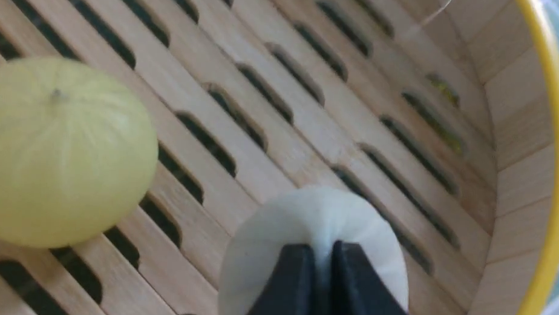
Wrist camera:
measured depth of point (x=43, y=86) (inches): 6.1
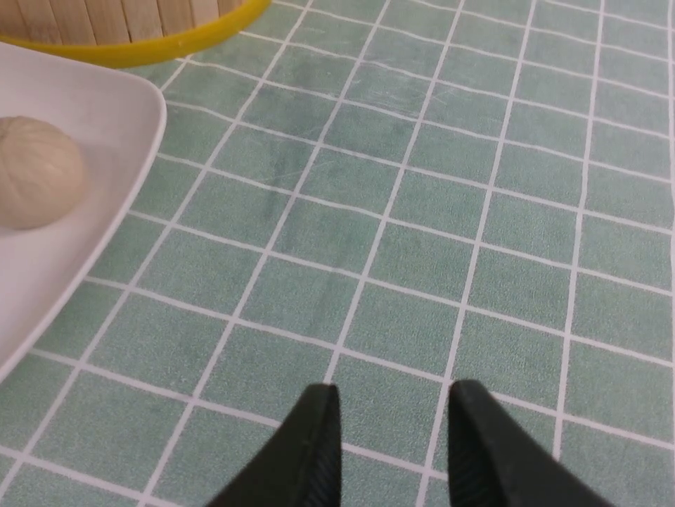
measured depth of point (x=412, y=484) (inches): 9.5
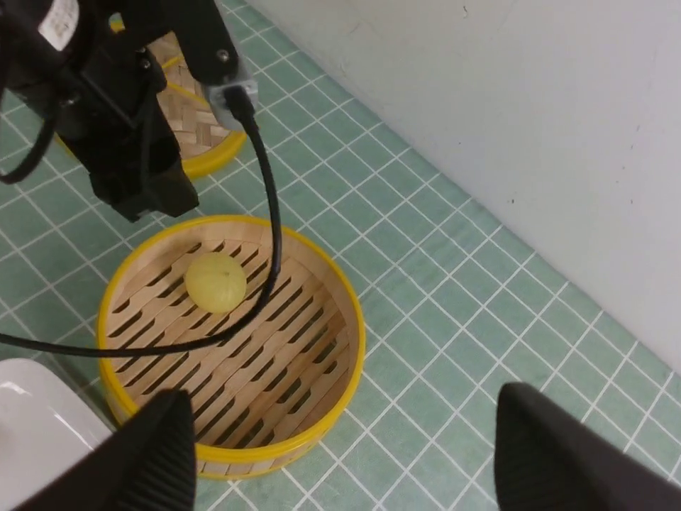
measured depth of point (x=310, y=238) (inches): 26.9
